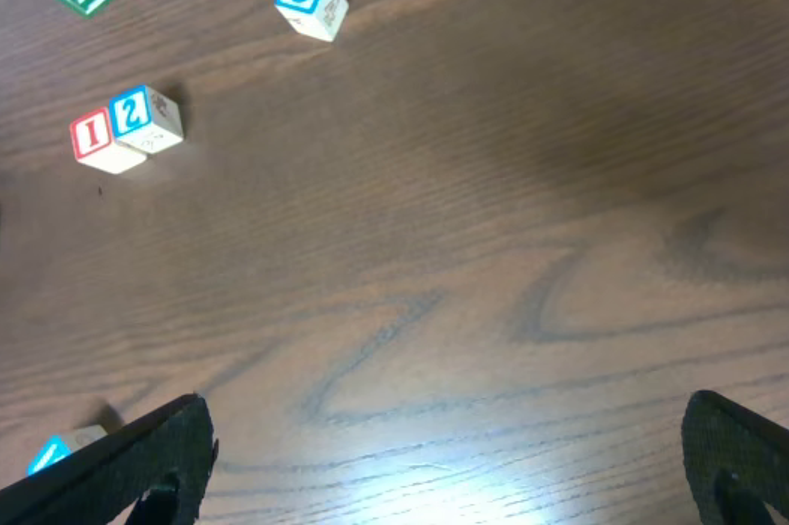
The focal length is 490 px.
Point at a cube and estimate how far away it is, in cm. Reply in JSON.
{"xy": [147, 121], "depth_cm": 30.8}
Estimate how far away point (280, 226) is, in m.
0.313
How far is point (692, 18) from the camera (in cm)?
27.6
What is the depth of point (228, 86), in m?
0.337
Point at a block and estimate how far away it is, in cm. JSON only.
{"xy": [313, 15], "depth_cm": 29.8}
